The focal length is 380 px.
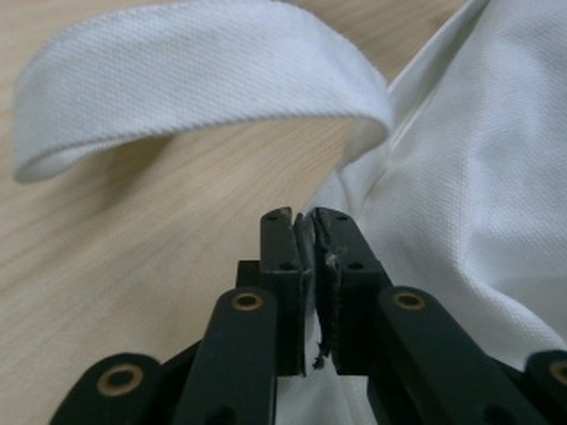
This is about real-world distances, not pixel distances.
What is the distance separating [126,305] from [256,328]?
75 millimetres

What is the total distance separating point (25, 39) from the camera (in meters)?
0.157

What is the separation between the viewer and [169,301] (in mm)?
127

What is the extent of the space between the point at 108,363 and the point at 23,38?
0.527ft

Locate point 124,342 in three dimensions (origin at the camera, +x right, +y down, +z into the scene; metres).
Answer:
(-0.049, 0.041, 0.117)

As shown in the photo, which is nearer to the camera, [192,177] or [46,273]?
[46,273]

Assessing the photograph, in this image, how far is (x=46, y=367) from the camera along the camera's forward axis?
0.355ft

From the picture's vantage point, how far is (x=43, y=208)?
0.128m

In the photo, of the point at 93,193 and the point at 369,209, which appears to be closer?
the point at 93,193

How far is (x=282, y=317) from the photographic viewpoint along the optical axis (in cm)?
8.0

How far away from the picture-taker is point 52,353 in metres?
0.110

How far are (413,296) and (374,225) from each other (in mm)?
95

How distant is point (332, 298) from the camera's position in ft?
0.266

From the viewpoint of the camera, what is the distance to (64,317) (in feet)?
0.378

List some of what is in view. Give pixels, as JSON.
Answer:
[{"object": "white cloth", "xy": [520, 177]}, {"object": "white strap", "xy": [190, 61]}]

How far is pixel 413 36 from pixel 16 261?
0.269 meters

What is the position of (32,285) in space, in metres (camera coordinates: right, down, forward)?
(-0.078, 0.023, 0.116)

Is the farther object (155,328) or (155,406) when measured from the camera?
(155,328)
